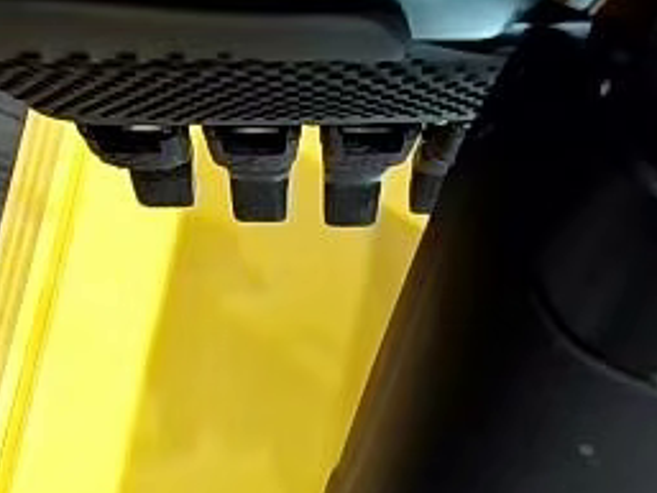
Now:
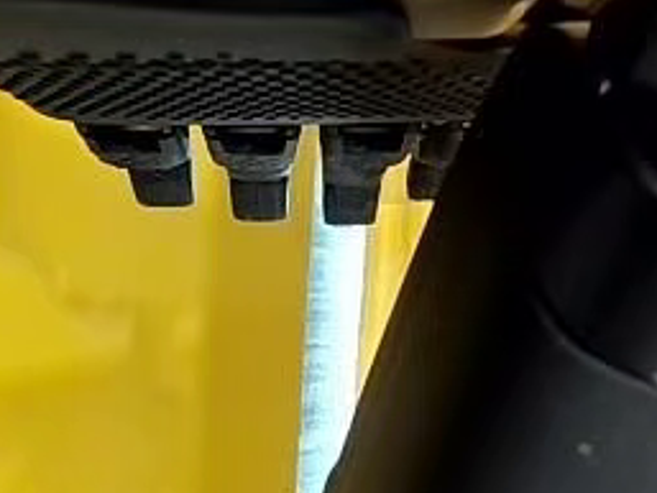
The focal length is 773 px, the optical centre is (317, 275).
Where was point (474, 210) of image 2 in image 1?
on the gripper
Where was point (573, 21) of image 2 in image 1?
on the gripper
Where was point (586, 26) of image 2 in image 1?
on the gripper
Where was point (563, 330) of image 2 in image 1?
on the gripper
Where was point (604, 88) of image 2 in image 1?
on the gripper
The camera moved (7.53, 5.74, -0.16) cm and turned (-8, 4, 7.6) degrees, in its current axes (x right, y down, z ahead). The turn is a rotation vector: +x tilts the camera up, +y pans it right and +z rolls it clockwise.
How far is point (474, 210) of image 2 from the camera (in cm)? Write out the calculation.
Match in image 1: it moves with the camera, so can't triangulate
Depth ≈ 6.9 cm
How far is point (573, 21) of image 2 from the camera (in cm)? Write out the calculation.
Match in image 1: it moves with the camera, so can't triangulate
Depth ≈ 6.5 cm
